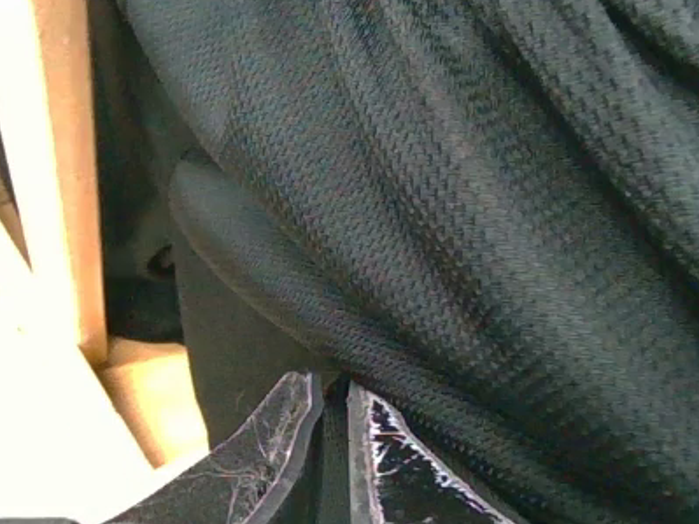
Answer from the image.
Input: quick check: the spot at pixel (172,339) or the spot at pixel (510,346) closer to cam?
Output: spot at pixel (510,346)
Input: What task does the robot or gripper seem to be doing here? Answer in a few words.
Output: Handling dark fabric
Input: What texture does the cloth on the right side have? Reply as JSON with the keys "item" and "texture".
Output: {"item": "dark cloth", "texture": "mesh-like knit"}
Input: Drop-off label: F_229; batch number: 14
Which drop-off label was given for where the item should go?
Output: The drop-off label is F_229.
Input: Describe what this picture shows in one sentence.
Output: A close-up from a gripper camera shows two scuffed gripper fingers against folds of dark cloth, with a bright surface and light brown, wood-like pieces on the left.
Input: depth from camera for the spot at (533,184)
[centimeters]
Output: 11.6
